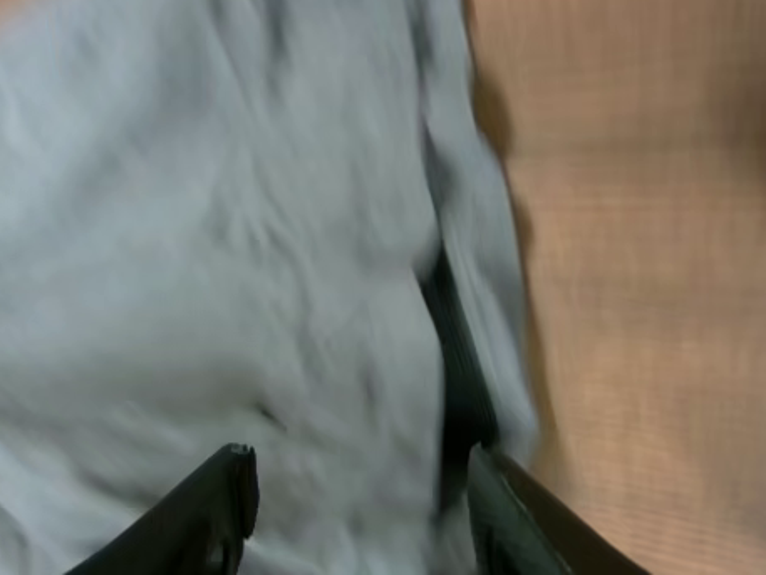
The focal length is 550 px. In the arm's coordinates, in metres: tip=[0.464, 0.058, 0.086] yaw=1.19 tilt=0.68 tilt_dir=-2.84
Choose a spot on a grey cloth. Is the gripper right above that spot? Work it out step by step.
Grey cloth: at (153, 203)
Spot straight below the gripper: (491, 400)
Error right in the image ≈ -0.162 m
Error up in the image ≈ 0.079 m
Image right, in the arm's axes = (cos(yaw), sin(yaw)) = (cos(1.19), sin(1.19)) = (0.372, 0.928)
Image up, in the arm's axes = (-sin(yaw), cos(yaw)) = (-0.928, 0.372)
Move = error right × image right + error up × image up = -0.162 × (0.372, 0.928) + 0.079 × (-0.928, 0.372) = (-0.134, -0.121) m
Target = tip + move = (0.464, 0.058) + (-0.134, -0.121) = (0.330, -0.063) m
Distance to move = √((-0.134)² + (-0.121)²) = 0.181 m
Lined up (within 0.02 m)? 0.181 ≥ 0.02, so no
